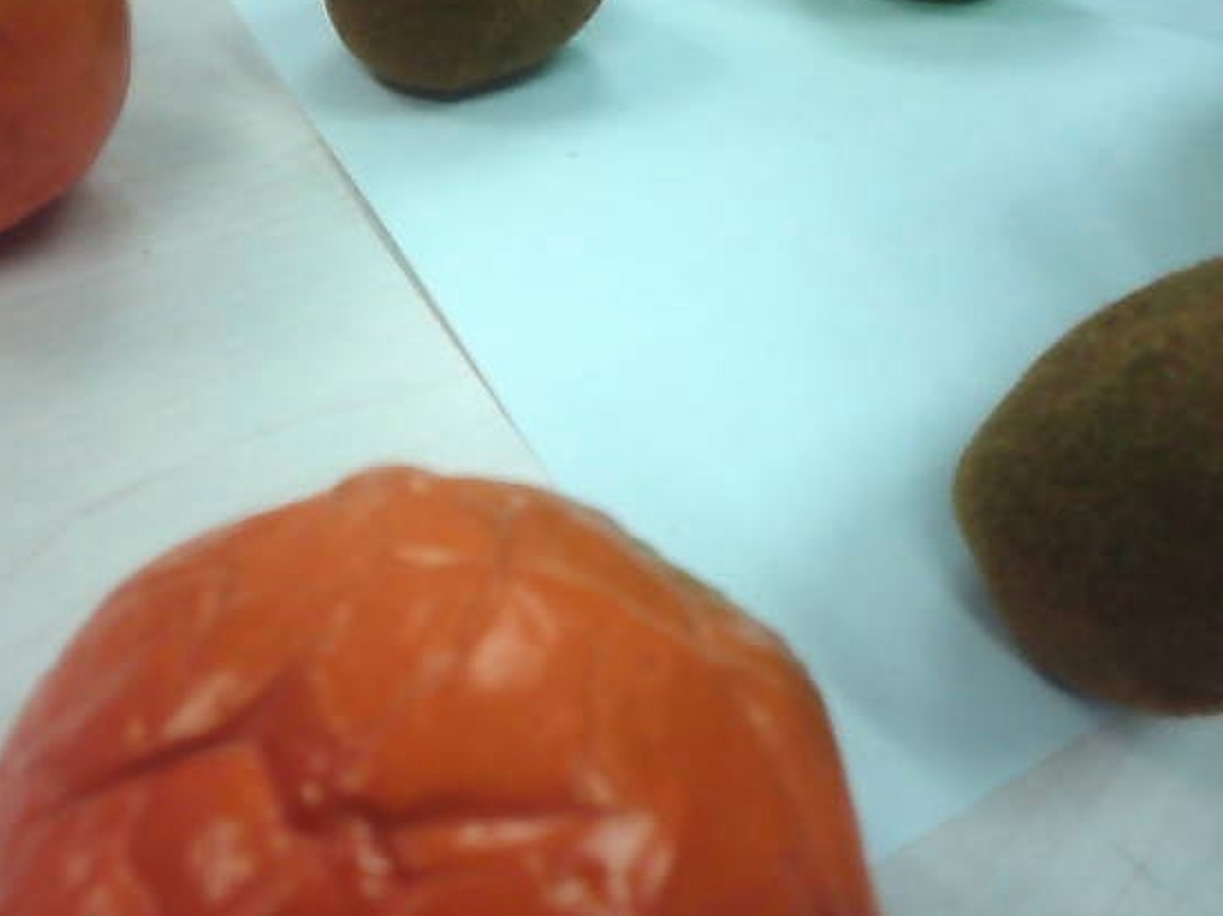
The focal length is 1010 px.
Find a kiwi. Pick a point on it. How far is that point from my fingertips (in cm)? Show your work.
Where the fingertips would meet: pixel (431, 856), depth ≈ 9.5 cm
Kiwi: pixel (1092, 476), depth ≈ 12.2 cm
Forward = object depth - fingertip depth = 12.2 - 9.5 = 2.7 cm
Right of the fingertips ≈ 7.7 cm
Down from the fingertips ≈ -3.5 cm
Total distance = sqrt(forward^2 + right^2 + down^2) = sqrt(2.7^2 + 7.7^2 + (-3.5)^2) = 8.9 cm
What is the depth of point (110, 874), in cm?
6.5
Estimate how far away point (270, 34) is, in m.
0.245
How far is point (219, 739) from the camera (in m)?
0.069
